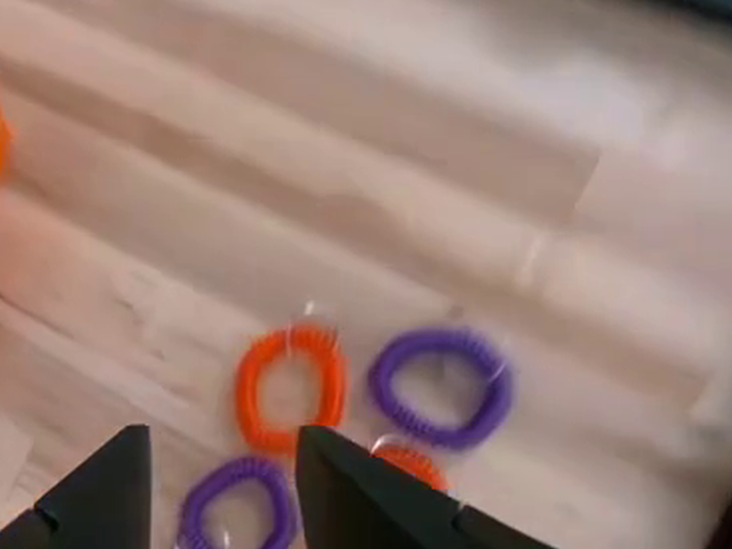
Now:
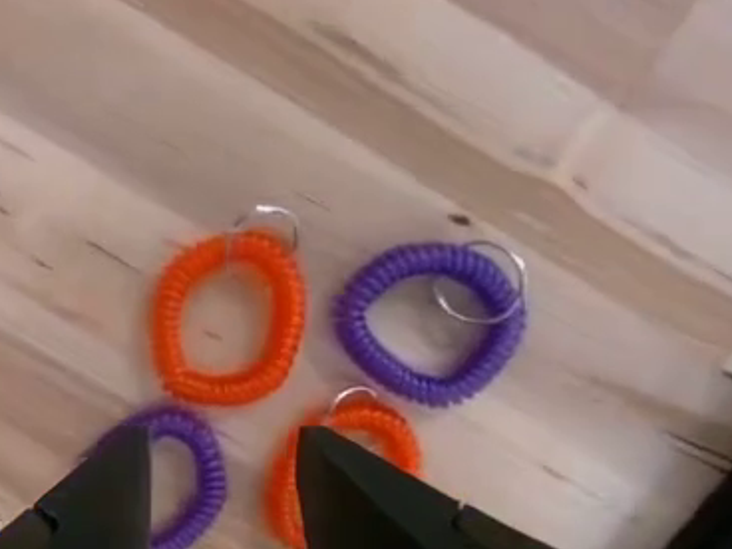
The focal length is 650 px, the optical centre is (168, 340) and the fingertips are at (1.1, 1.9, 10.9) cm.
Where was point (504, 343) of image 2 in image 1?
[502, 400]
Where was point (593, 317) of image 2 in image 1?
[571, 379]
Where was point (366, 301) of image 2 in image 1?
[391, 370]
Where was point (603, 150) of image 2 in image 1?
[551, 260]
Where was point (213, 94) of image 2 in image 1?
[273, 239]
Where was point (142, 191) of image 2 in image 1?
[229, 304]
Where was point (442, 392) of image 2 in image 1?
[459, 439]
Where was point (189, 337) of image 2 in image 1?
[263, 403]
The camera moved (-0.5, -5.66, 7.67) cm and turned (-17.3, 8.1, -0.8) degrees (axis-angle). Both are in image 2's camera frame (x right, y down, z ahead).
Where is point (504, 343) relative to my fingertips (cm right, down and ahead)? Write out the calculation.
In image 1: (502, 400)
Lens distortion: small
Corrected for the turn = (502, 400) rotated by (17.3, -8.1, 0.8) degrees = (398, 207)
Disparity in y = 207 − 343 = -136 px
Pixels from centre = 207 − 340 = -133 px
Depth = (focal length × move down − pixels from centre × move ahead) ÷ disparity = (650 × (-5.66) − (-133) × 7.67) ÷ (-136) = (-3679 − (-1020.11)) ÷ (-136) = -2658.89 ÷ (-136) = 19.6 cm
Right of the camera = (x − centre x) × depth ÷ focal length = (504 − 168) × 19.6 ÷ 650 = 10.1 cm
Down from the camera = (y − centre y) × depth ÷ focal length = (343 − 340) × 19.6 ÷ 650 = 0.1 cm
Offset = (right, down, depth) − fingertips = (10.1, 0.1, 19.6) − (1.1, 1.9, 10.9) = (9.0, -1.8, 8.7) cm
Between the fingers? no
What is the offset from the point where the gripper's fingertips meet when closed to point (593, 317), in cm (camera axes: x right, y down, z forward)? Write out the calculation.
In image 1: (571, 379)
Lens distortion: small
Corrected for the turn = (571, 379) rotated by (17.3, -8.1, 0.8) degrees = (462, 189)
Disparity in x = 462 − 593 = -131 px
Pixels from centre = 462 − 168 = 294 px
Depth = (focal length × move right − pixels from centre × move ahead) ÷ disparity = (650 × (-0.5) − 294 × 7.67) ÷ (-131) = (-325 − 2254.98) ÷ (-131) = -2579.98 ÷ (-131) = 19.7 cm
Right of the camera = (x − centre x) × depth ÷ focal length = (593 − 168) × 19.7 ÷ 650 = 12.9 cm
Down from the camera = (y − centre y) × depth ÷ focal length = (317 − 340) × 19.7 ÷ 650 = -0.7 cm
Offset = (right, down, depth) − fingertips = (12.9, -0.7, 19.7) − (1.1, 1.9, 10.9) = (11.8, -2.6, 8.8) cm
Between the fingers? no
